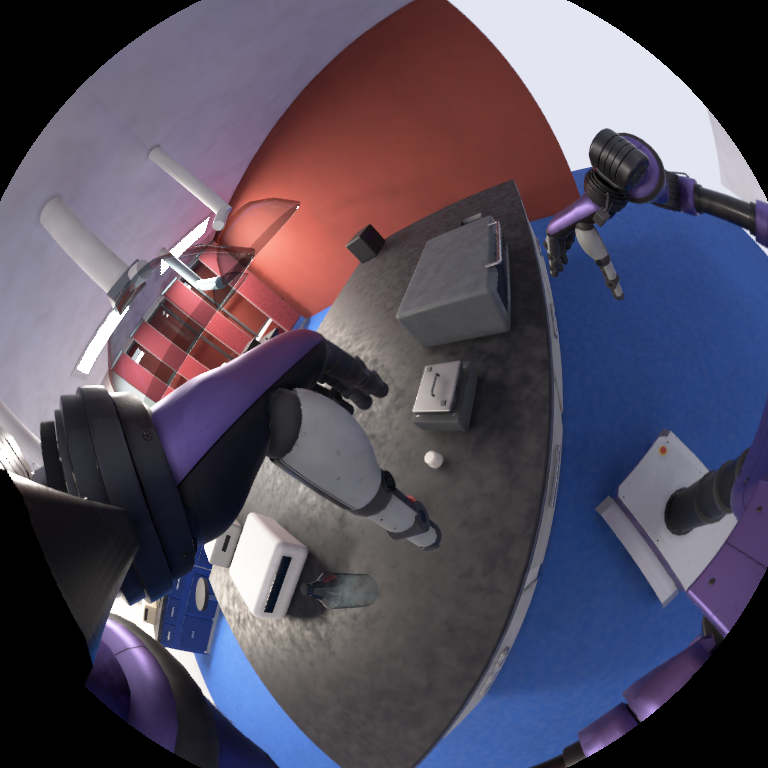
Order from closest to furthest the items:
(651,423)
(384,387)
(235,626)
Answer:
1. (384,387)
2. (235,626)
3. (651,423)

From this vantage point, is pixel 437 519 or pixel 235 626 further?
pixel 235 626

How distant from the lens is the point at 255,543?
31.43 inches

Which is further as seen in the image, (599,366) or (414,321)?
(599,366)

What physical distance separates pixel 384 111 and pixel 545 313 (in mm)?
3229

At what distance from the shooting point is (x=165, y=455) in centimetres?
6.2

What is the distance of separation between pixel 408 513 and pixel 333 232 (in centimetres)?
453.1

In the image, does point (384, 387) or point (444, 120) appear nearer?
point (384, 387)

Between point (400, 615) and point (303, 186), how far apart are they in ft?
15.292

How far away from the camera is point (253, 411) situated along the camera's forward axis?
10.2 centimetres

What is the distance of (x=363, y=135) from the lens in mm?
2155

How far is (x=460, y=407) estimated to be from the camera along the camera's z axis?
685mm

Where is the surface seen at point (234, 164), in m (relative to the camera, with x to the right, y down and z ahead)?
(-2.187, -3.211, 2.302)

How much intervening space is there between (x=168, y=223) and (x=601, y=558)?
202.33 inches

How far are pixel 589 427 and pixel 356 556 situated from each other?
139.6 centimetres

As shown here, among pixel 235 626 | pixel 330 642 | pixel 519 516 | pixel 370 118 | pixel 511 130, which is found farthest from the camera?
pixel 370 118

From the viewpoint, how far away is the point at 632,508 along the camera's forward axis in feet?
2.000

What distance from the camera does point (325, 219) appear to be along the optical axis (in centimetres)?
353.8

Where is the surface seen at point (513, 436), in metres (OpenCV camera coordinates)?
(0.338, 0.137, 0.602)

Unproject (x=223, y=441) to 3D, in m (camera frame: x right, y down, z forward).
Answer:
(-0.060, 0.022, 0.082)

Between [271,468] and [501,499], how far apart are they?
1.256 m

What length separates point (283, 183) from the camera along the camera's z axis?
3005 millimetres

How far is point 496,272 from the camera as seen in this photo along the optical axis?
75.4cm
